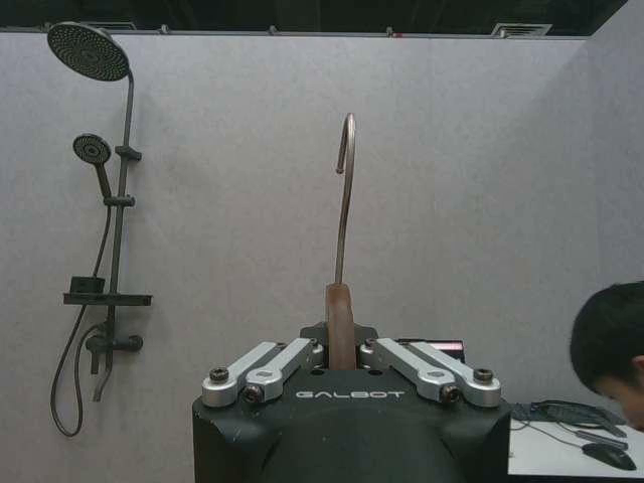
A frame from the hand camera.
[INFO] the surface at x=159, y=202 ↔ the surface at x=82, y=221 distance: 0.31 m
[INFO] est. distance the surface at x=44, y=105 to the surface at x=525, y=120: 1.92 m
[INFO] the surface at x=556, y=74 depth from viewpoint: 1.55 m
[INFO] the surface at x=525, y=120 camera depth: 1.53 m
